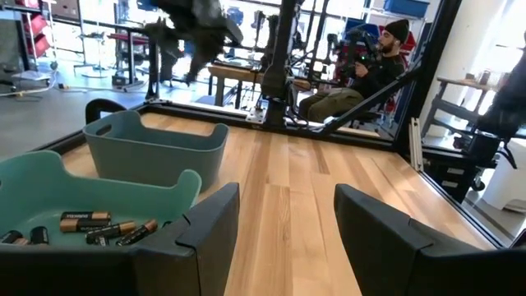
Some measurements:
In the plane perpendicular to the gripper's axis, the tool must move to align with the dark battery at pixel x=71, y=225 by 23 cm left and 12 cm down.
In the plane perpendicular to the gripper's axis, the tool must move to align with the Duracell battery at pixel x=116, y=230 by 18 cm left and 13 cm down.
I need to move sideways to line up with the light teal bin at pixel x=43, y=191, and the move is 27 cm left.
